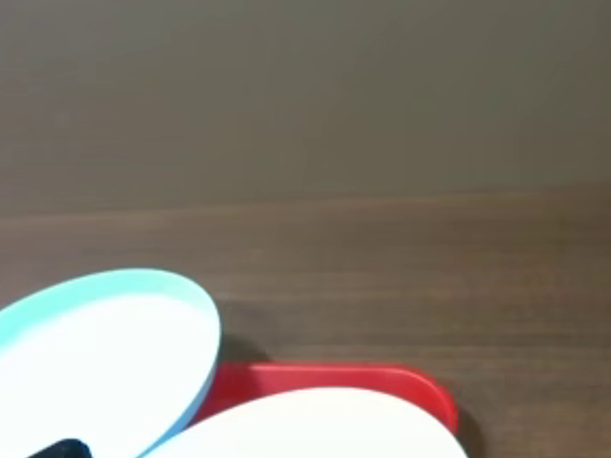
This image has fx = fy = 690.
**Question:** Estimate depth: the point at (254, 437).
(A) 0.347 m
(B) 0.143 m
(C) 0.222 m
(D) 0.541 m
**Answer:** A

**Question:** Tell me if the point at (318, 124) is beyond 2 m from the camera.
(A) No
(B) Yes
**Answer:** A

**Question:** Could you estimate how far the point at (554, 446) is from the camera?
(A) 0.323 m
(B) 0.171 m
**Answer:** A

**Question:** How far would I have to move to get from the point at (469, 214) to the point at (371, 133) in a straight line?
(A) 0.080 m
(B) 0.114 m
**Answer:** B

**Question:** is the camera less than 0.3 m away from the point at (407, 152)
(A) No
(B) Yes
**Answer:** A

